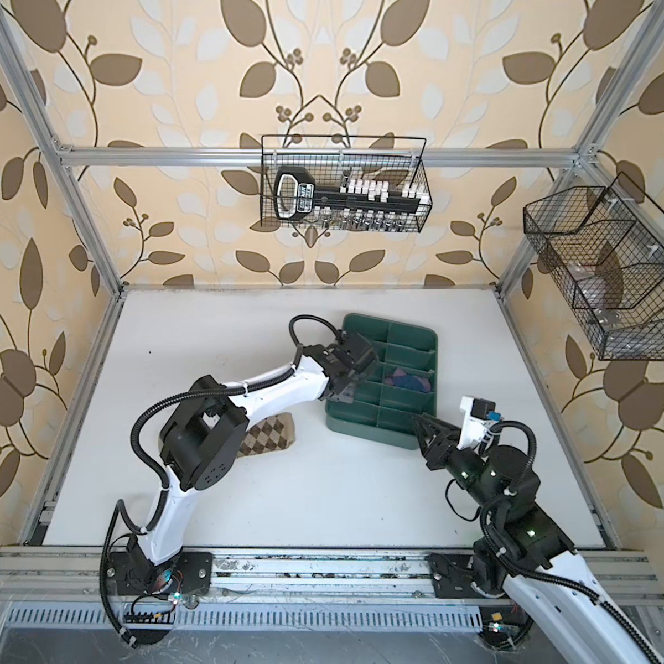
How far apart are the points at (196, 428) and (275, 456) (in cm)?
39.4
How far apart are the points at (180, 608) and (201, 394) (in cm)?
45.1
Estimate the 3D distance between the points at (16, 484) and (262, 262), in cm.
79.1
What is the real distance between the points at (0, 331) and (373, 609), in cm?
86.2
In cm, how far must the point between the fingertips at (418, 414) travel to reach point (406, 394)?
14.1
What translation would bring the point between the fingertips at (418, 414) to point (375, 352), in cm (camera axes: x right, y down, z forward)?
-9.0, -12.1, -3.8
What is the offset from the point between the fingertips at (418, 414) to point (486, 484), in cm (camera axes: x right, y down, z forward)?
4.7, 7.1, -16.6
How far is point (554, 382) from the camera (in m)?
1.060
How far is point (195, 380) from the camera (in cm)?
54.0
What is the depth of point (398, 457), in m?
0.893
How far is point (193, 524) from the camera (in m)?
0.816
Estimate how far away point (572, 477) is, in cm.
86.9
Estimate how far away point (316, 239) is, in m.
1.132
